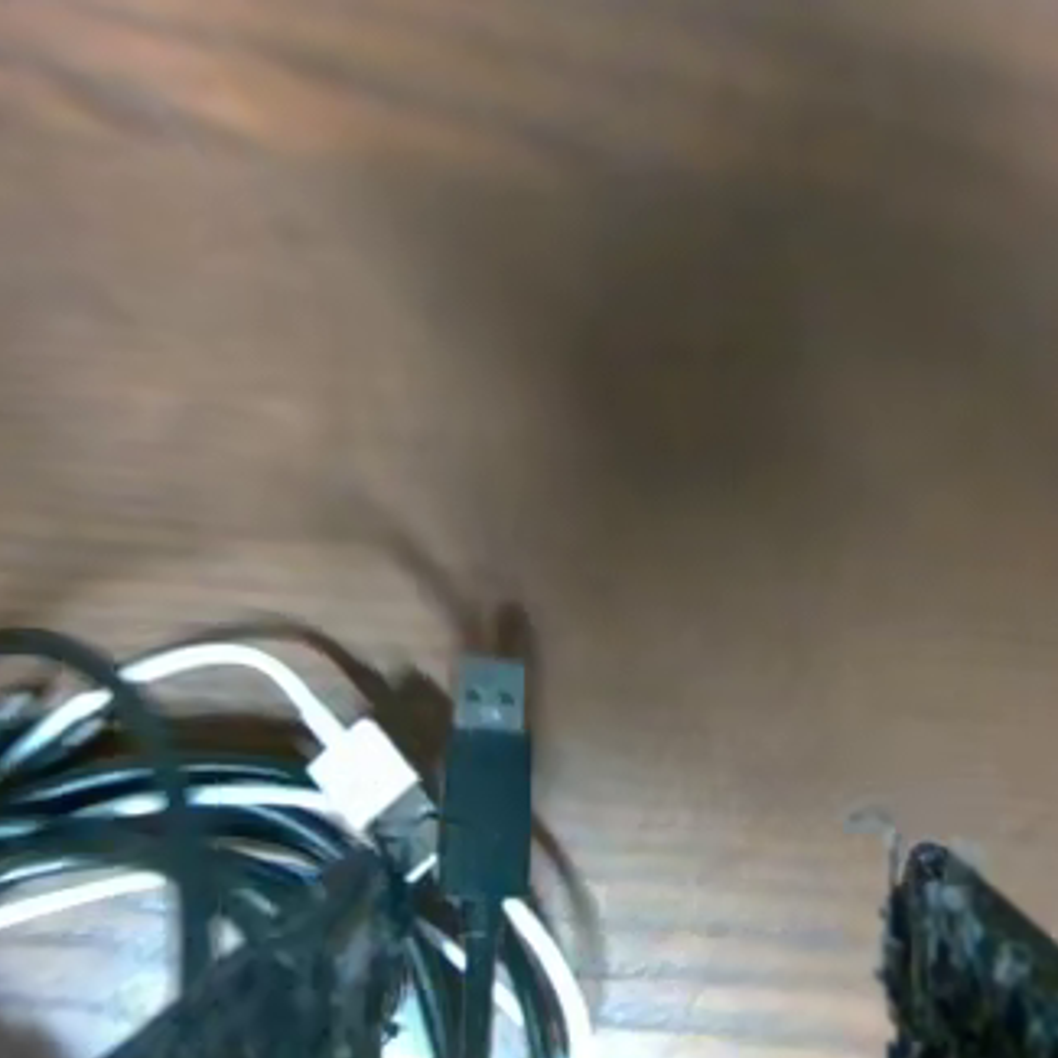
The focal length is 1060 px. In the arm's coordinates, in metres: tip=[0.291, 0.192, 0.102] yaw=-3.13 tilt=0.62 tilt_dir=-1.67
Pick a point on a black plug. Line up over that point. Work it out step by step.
Black plug: at (486, 747)
Going straight down, the gripper lands at: (581, 867)
Offset right in the image ≈ -0.017 m
Offset up in the image ≈ 0.021 m
Image right, in the arm's axes = (cos(yaw), sin(yaw)) = (cos(-3.13), sin(-3.13)) = (-1.000, -0.012)
Image up, in the arm's axes = (-sin(yaw), cos(yaw)) = (0.012, -1.000)
Move = offset right * image right + offset up * image up = -0.017 * (-1.000, -0.012) + 0.021 * (0.012, -1.000) = (0.017, -0.021) m
New position = tip + move = (0.291, 0.192) + (0.017, -0.021) = (0.308, 0.171) m
Length of the move = sqrt(0.017^2 + (-0.021)^2) = 0.027 m
Lined up to begin with (within 0.02 m)? 0.027 >= 0.02, so no
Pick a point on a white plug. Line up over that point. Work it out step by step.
White plug: at (366, 786)
Going straight down, the gripper lands at: (581, 867)
Offset right in the image ≈ -0.038 m
Offset up in the image ≈ 0.014 m
Image right, in the arm's axes = (cos(yaw), sin(yaw)) = (cos(-3.13), sin(-3.13)) = (-1.000, -0.012)
Image up, in the arm's axes = (-sin(yaw), cos(yaw)) = (0.012, -1.000)
Move = offset right * image right + offset up * image up = -0.038 * (-1.000, -0.012) + 0.014 * (0.012, -1.000) = (0.038, -0.014) m
New position = tip + move = (0.291, 0.192) + (0.038, -0.014) = (0.329, 0.178) m
Length of the move = sqrt(0.038^2 + (-0.014)^2) = 0.040 m
Lined up to begin with (within 0.02 m)? 0.040 >= 0.02, so no
